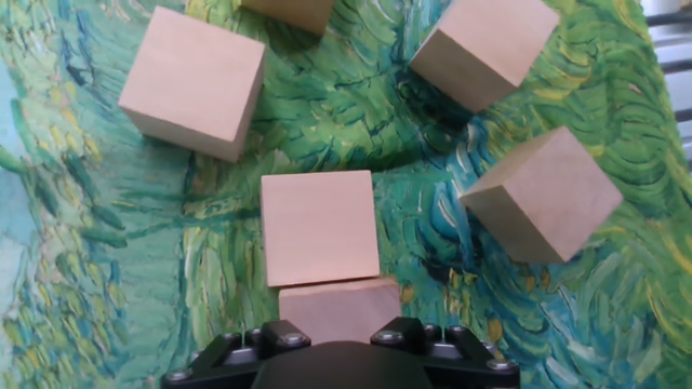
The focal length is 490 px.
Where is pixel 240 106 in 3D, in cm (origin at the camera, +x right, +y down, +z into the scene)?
(-5.7, -4.4, 25.8)

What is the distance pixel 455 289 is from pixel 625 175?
15.9 cm

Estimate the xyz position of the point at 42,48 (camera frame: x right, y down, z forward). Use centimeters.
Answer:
(-18.6, -8.6, 29.7)

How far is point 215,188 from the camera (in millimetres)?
305

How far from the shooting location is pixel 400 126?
331mm

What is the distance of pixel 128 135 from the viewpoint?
0.980 ft

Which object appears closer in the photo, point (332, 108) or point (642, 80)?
point (332, 108)

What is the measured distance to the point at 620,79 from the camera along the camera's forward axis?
1.234ft

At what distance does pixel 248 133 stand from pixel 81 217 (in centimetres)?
10.9

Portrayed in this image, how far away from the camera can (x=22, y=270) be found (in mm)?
278

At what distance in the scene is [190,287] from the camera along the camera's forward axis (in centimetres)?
29.4

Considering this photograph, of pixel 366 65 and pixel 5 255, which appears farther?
pixel 366 65

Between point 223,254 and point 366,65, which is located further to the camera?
point 366,65

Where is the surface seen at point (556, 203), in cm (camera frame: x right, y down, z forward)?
(12.1, 0.8, 28.5)

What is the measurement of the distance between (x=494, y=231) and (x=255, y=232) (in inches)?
6.25

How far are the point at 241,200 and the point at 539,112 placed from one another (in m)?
0.221

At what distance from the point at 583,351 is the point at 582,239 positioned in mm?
103

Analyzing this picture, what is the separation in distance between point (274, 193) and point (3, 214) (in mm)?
161

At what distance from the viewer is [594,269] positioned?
1.150ft

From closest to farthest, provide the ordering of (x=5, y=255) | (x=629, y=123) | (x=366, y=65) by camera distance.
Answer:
(x=5, y=255), (x=366, y=65), (x=629, y=123)

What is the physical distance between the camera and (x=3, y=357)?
27.0cm

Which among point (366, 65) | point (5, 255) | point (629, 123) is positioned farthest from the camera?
point (629, 123)

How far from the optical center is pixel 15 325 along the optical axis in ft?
0.897
